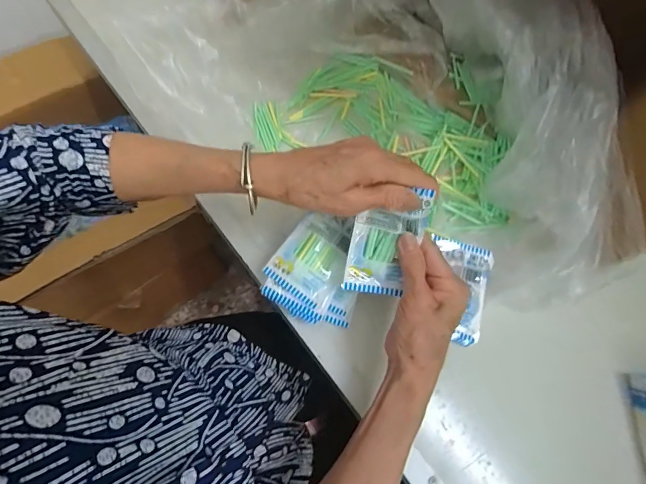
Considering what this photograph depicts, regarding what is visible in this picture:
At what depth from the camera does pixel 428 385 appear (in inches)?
11.28

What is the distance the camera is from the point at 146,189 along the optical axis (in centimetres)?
29.7

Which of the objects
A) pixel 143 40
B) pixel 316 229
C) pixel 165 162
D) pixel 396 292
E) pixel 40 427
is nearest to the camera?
pixel 40 427

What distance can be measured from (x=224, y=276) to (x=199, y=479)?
33.11 inches

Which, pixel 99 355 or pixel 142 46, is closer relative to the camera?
pixel 99 355

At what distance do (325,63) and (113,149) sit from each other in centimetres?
32.8

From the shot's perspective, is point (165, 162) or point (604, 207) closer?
point (165, 162)

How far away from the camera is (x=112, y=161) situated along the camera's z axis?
11.19 inches

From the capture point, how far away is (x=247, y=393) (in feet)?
1.298

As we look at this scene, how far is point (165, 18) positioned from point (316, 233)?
1.023 feet

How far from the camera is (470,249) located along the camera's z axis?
0.415 meters

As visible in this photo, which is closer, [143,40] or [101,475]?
[101,475]

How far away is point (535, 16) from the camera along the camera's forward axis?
1.206ft

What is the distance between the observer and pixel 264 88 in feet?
1.621

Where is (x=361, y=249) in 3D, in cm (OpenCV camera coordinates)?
(3.5, 0.7, 33.0)

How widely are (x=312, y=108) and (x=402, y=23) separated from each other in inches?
5.77

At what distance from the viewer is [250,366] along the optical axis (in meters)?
0.439

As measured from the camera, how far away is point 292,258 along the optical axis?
36.4 cm

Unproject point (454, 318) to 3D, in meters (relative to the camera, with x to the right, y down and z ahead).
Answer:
(0.105, 0.061, 0.290)

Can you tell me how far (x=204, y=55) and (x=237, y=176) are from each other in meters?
0.231

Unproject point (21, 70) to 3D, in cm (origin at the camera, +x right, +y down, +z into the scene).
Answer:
(-53.0, -30.1, 63.5)

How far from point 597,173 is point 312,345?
0.314 metres

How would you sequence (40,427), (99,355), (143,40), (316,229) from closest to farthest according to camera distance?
1. (40,427)
2. (99,355)
3. (316,229)
4. (143,40)
